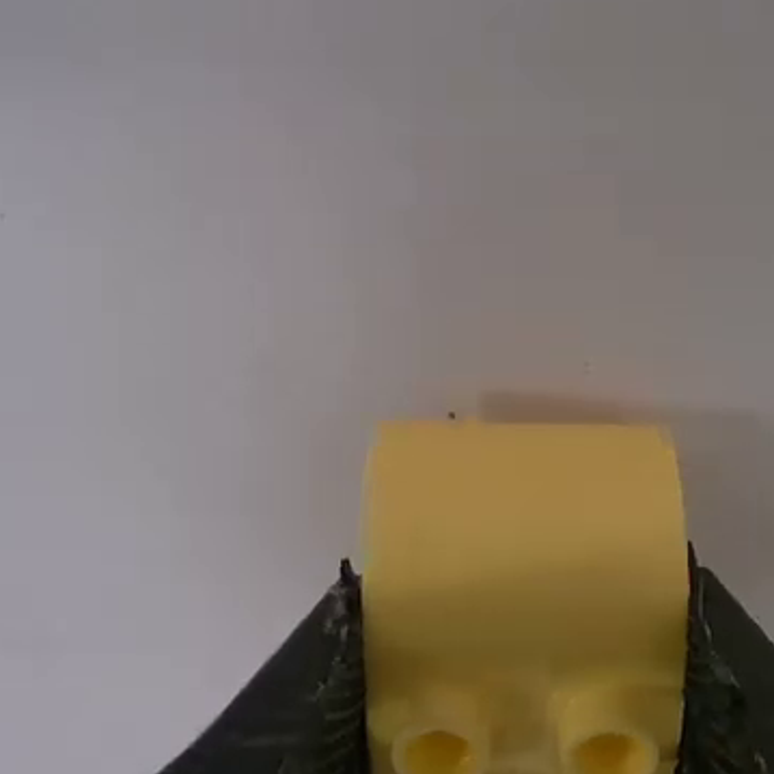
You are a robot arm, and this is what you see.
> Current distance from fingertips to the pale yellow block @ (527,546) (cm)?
Something like 1.8 cm.
